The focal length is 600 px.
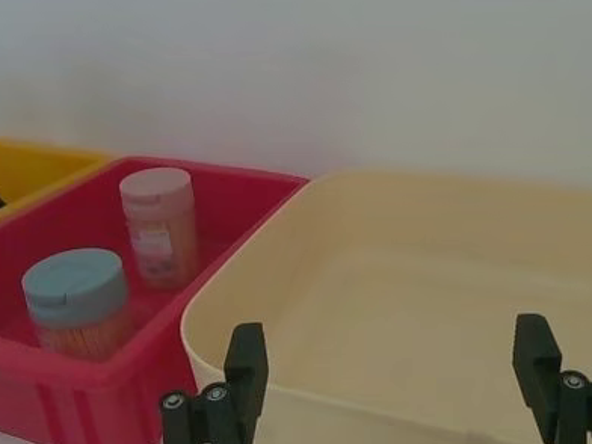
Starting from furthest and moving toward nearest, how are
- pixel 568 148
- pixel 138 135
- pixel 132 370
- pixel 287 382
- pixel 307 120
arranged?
pixel 138 135
pixel 307 120
pixel 568 148
pixel 287 382
pixel 132 370

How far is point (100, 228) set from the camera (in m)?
0.51

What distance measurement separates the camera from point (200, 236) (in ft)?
1.71

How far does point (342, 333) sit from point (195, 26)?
0.27 meters

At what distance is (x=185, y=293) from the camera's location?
332 millimetres

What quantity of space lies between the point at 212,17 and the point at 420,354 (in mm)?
301

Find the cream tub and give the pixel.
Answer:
(390, 339)

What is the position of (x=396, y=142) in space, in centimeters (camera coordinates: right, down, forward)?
(7.9, -6.3, 46.2)

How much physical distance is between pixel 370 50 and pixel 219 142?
0.525ft

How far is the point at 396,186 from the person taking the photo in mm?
458

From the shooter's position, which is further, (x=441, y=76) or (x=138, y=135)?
(x=138, y=135)

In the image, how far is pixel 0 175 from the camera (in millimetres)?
586

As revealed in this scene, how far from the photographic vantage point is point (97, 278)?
1.070 feet

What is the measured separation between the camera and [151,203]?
16.86 inches

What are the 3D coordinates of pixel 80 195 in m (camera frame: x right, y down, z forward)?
(-0.166, -0.021, 0.483)

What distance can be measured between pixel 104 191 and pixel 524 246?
1.114ft

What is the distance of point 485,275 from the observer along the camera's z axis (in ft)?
1.48

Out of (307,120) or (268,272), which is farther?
(307,120)
